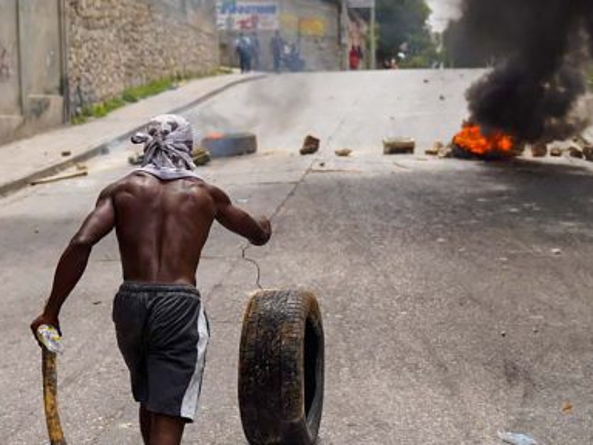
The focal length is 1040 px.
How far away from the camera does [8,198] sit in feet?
44.8

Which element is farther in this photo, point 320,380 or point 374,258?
point 374,258

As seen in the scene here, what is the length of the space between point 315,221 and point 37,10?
12.3m

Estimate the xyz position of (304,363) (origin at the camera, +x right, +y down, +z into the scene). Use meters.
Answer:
(0.03, 0.57, 4.20)

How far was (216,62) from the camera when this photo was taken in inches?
1490

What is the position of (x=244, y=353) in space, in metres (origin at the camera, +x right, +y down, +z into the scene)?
(-0.20, 0.51, 4.04)

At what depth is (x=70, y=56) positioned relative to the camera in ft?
73.4

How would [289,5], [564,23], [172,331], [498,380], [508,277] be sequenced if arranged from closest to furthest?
[172,331]
[498,380]
[508,277]
[564,23]
[289,5]

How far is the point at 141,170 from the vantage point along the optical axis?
358 centimetres

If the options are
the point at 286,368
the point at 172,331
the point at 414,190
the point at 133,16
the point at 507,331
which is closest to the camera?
the point at 172,331

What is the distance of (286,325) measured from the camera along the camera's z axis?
4049 mm

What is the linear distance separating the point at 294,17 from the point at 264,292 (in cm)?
4924

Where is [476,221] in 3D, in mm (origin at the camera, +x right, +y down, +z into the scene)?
(1752, -6, 10345)

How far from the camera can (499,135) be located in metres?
16.4

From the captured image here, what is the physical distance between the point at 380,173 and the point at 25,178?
5.10 metres

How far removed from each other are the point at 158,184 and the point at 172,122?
0.88ft

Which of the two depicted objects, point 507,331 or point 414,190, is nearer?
point 507,331

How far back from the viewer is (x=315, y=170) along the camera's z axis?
14594 mm

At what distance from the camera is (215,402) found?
4.98 metres

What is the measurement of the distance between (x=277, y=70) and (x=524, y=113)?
95.8 feet

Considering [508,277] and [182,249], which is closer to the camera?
[182,249]

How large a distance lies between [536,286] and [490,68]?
36.9 feet

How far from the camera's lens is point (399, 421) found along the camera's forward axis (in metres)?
4.66
